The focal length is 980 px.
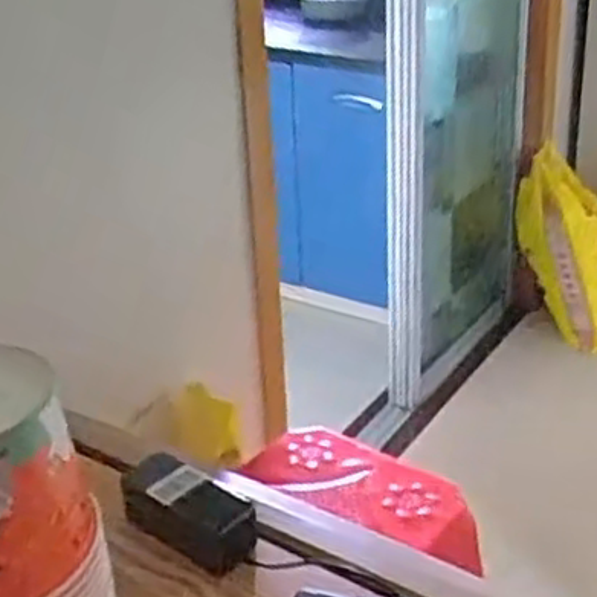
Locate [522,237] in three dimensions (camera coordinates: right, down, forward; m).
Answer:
(0.550, -0.150, 2.358)

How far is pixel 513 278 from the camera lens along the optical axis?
7.763 feet

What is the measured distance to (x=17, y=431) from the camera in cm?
64.6

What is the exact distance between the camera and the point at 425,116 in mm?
2096

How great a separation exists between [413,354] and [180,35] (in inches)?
42.26

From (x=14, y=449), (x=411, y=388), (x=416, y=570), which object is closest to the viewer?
(x=14, y=449)

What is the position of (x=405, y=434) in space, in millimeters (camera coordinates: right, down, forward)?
(255, 318, 2326)

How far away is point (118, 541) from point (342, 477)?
0.386 m

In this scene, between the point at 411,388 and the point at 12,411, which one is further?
the point at 411,388

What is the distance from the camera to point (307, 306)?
2538 mm

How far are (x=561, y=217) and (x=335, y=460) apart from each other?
131.4cm

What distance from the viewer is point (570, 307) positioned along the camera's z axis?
2397 mm

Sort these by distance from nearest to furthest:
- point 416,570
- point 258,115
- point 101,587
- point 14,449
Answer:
point 14,449 → point 101,587 → point 416,570 → point 258,115

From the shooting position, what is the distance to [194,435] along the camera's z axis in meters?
1.390

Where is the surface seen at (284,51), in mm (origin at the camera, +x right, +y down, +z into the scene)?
(-32, -601, 2347)

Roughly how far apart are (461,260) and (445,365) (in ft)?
0.853

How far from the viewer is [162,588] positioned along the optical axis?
2.806 feet

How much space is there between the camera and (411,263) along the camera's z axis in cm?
225.1

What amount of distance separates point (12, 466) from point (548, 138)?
188.2 centimetres

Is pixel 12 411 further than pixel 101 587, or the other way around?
pixel 101 587

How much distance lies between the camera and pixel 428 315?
232.9 centimetres

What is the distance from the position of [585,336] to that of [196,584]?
1758mm

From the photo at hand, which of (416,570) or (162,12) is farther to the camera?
(162,12)
